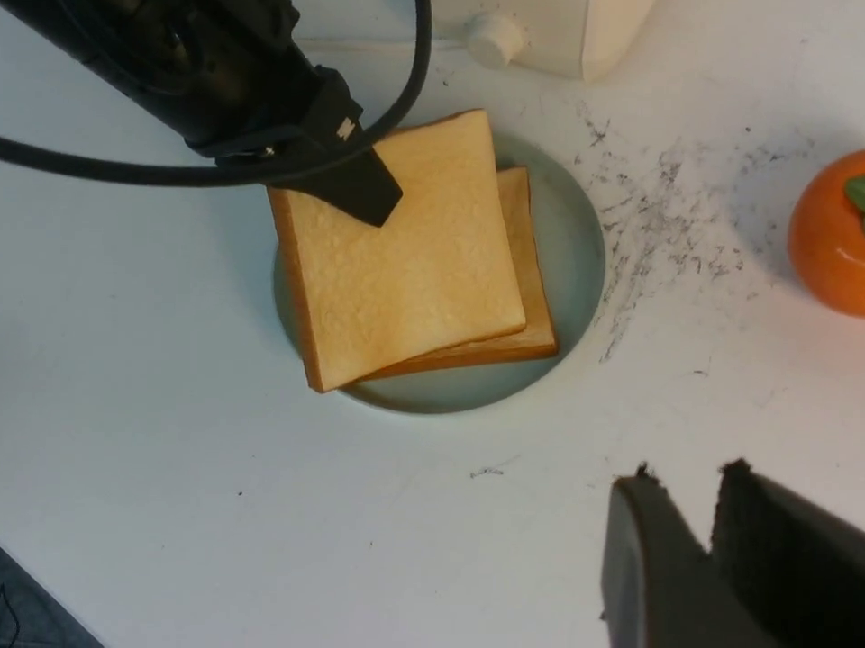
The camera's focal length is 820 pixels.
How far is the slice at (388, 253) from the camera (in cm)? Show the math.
Real size ~ 12.2 cm
Endpoints: (289, 283), (503, 219)
Size in the image = sqrt((503 - 289)**2 + (283 - 219)**2) = 223 px
Distance = focal length * real size / size in the image = 820 * 12.2 / 223 = 44.9 cm
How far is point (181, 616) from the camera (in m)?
0.42
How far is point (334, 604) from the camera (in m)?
0.41
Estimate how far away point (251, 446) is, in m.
0.45
